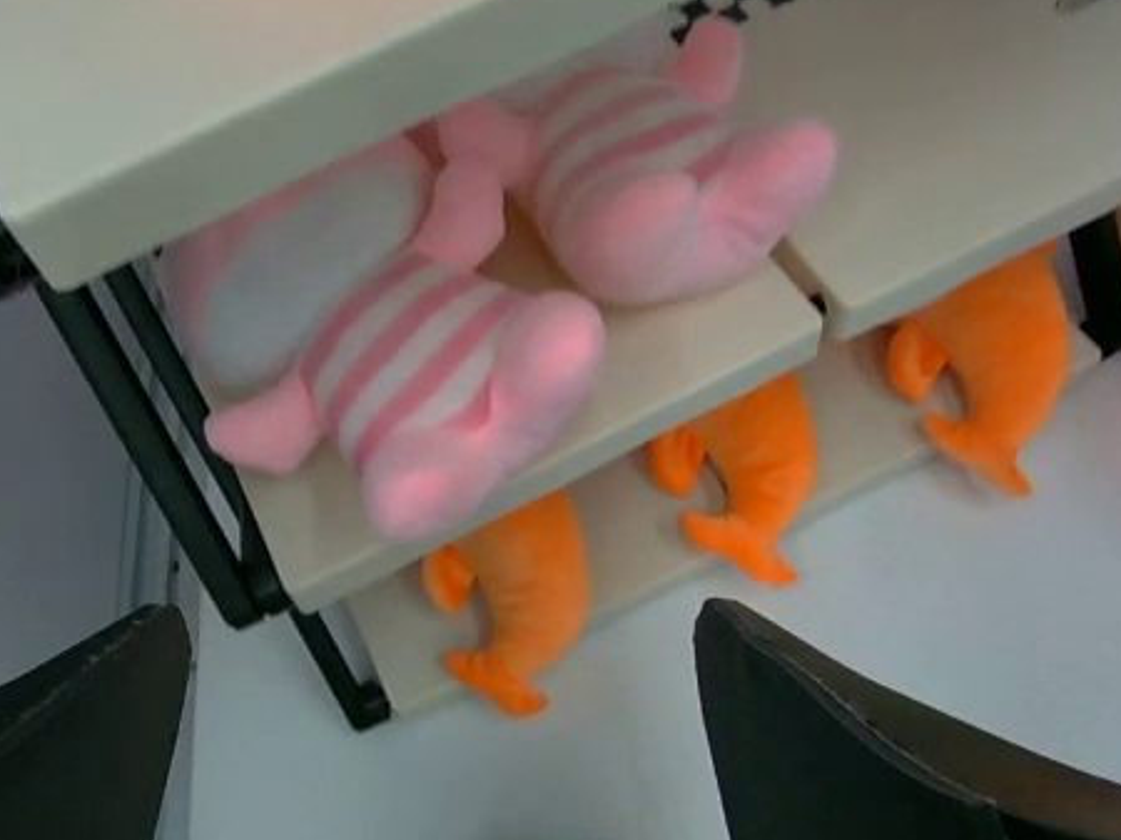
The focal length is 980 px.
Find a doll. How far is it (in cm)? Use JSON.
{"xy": [332, 302], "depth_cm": 33.6}
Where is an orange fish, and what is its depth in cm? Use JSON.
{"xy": [526, 562], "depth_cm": 50.5}
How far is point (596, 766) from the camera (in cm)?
53.9
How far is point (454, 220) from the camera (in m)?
0.339
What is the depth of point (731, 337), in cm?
37.1
